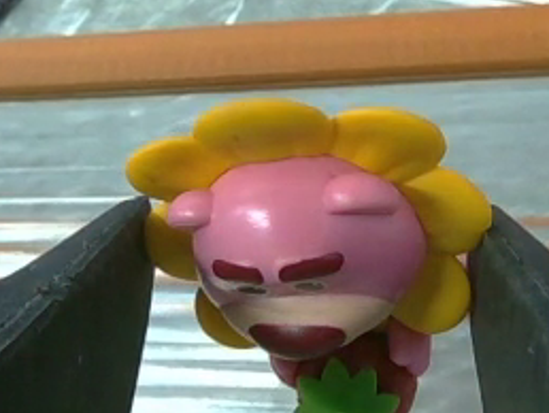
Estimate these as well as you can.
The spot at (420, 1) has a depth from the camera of 44.4cm.
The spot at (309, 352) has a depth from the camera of 12.6cm.
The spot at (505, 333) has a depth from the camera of 11.0cm.
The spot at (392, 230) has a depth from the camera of 12.0cm.
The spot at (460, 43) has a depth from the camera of 21.7cm.
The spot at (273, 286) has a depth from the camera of 11.8cm.
